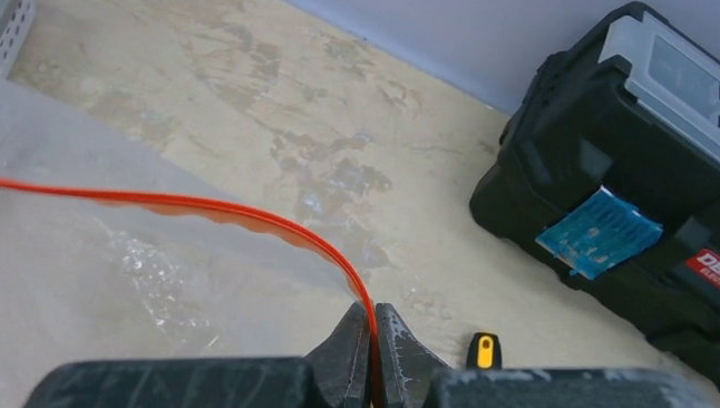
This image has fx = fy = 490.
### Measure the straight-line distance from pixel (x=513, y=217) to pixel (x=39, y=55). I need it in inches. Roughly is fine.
roughly 18in

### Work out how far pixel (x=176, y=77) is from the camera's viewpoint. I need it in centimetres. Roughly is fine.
roughly 47cm

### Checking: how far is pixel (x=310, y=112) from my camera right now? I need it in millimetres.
roughly 508mm

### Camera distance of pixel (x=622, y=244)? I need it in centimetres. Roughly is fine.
roughly 40cm

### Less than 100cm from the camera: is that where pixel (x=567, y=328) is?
yes

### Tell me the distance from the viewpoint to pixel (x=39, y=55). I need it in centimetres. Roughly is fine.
roughly 43cm

